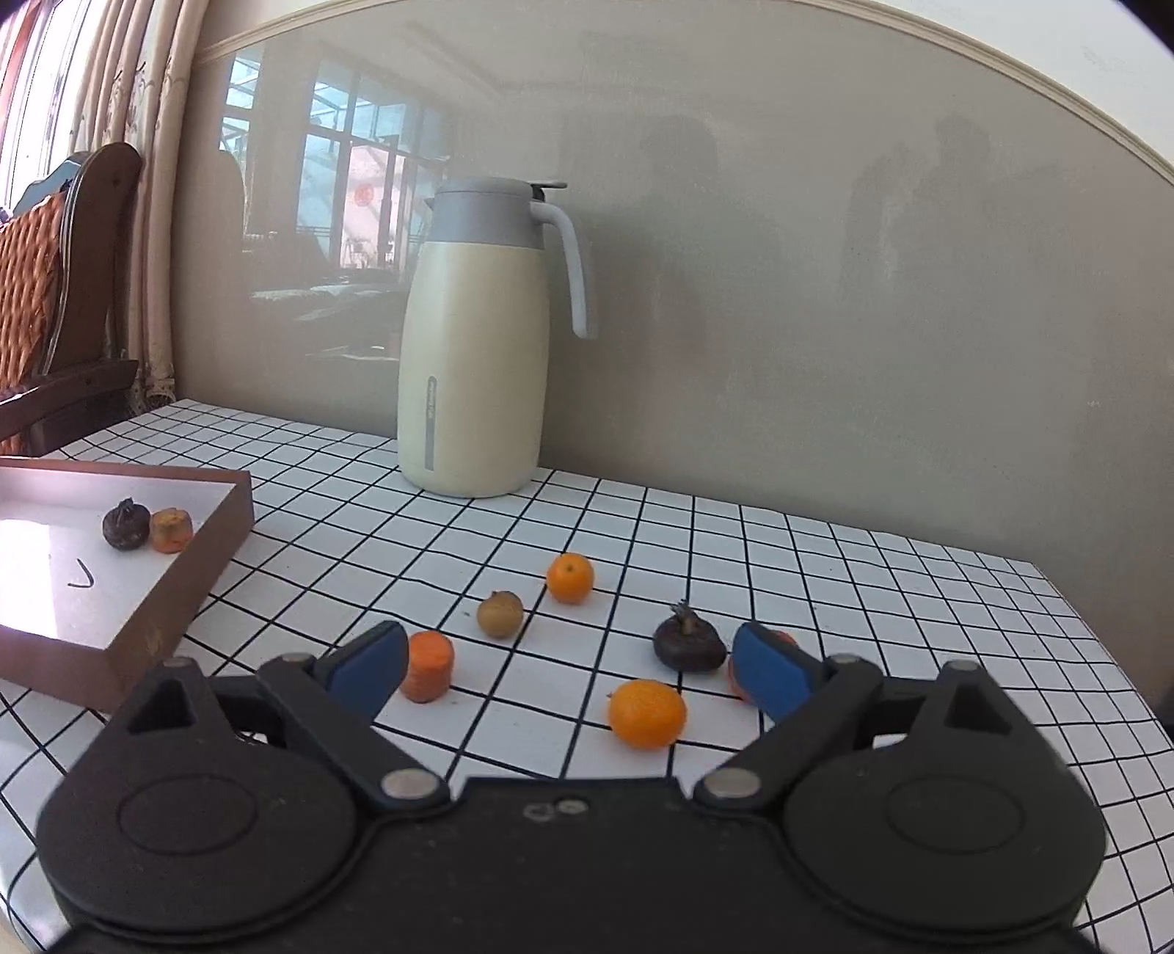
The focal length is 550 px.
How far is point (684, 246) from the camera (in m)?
0.482
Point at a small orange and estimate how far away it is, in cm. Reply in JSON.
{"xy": [646, 713], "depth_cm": 23.4}
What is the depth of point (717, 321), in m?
0.501
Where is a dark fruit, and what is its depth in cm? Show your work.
Position in the image: (687, 643)
Endpoints: (671, 668), (708, 623)
Apparent size = √((708 − 671)² + (668 − 623)²) = 58 px
Real size ≈ 3.3 cm
Depth = focal length × real size / apparent size = 550 × 3.3 / 58 = 31.3 cm
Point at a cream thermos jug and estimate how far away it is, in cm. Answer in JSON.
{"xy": [475, 349], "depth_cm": 42.3}
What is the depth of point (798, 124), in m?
0.407
